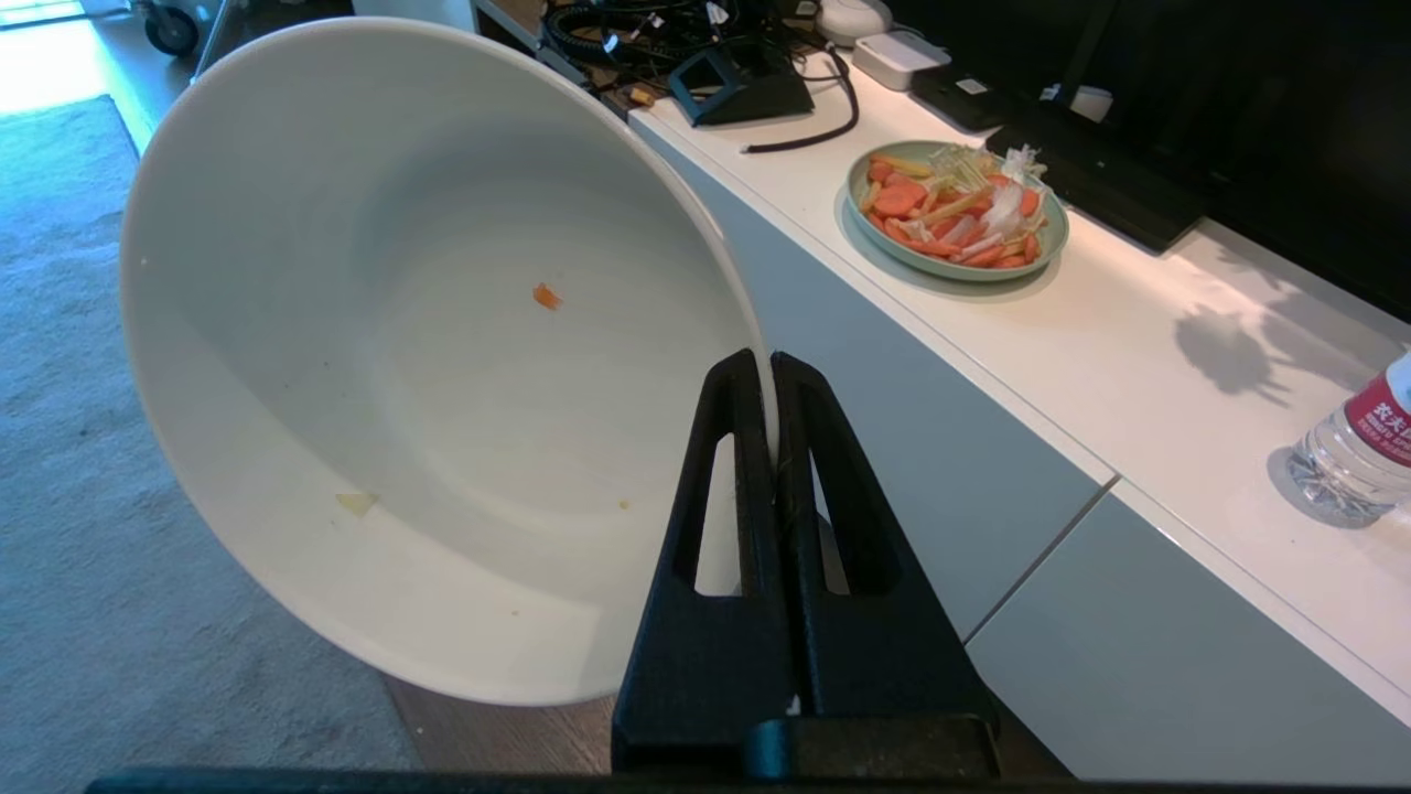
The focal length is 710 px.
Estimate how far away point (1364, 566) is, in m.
0.451
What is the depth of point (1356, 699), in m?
0.406
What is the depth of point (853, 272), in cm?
59.9
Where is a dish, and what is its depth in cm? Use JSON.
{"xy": [952, 251], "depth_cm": 58.2}
